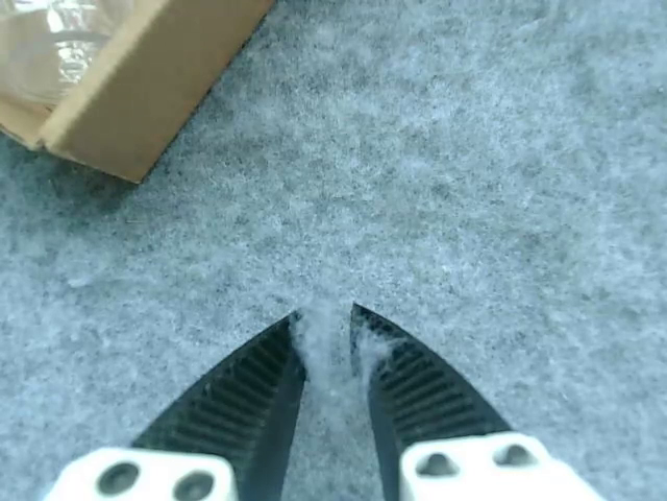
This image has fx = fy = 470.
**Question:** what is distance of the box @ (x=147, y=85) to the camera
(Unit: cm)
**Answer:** Roughly 11.2 cm.

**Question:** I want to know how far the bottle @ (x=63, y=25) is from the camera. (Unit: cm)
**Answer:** Roughly 11.5 cm.

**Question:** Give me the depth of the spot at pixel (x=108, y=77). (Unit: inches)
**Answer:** Roughly 3.9 in.

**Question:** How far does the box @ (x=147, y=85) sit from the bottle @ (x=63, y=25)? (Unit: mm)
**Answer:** Roughly 27 mm.

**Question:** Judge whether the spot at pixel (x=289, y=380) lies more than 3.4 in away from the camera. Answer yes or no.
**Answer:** Yes.

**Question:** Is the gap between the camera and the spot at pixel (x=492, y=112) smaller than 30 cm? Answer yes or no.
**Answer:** Yes.

